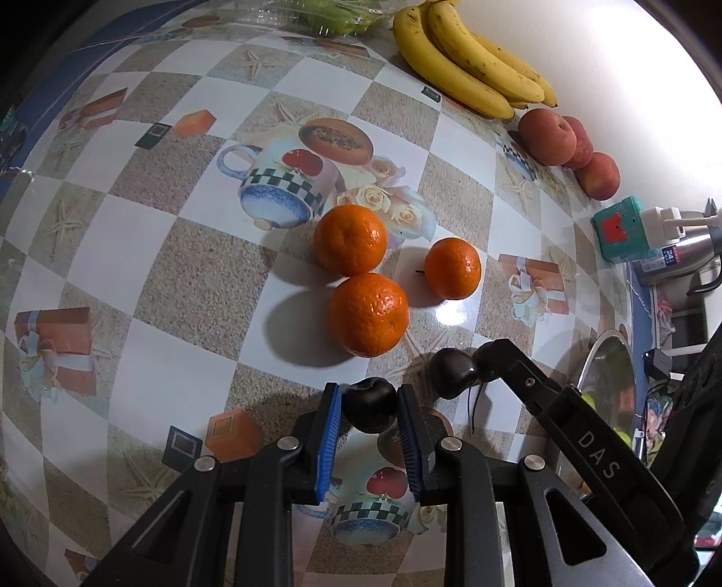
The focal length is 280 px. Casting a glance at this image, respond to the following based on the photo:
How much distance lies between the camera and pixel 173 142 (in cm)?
12.3

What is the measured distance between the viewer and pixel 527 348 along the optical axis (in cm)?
19.3

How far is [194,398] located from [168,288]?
0.194 feet

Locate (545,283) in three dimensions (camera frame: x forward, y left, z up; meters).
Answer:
(0.211, -0.161, 0.031)

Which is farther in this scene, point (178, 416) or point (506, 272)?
point (506, 272)

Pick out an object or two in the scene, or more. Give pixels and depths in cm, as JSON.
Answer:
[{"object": "tablecloth", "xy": [190, 280], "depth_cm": 12.3}, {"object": "dark plum", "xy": [370, 403], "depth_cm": 11.7}]

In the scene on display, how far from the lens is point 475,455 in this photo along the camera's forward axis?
67 millimetres

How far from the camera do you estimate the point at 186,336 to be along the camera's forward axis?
119 millimetres

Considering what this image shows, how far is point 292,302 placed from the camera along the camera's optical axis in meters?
0.140

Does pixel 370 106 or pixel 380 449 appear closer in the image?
pixel 380 449

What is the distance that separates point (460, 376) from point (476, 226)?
115mm

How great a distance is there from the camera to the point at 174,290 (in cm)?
12.0

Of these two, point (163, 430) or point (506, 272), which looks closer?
point (163, 430)

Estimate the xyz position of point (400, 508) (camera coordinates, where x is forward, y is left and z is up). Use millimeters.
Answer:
(142, -21, -118)

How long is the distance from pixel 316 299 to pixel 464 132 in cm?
20.6

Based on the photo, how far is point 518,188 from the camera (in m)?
0.216

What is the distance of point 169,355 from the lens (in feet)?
0.376

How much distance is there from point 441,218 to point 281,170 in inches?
4.35
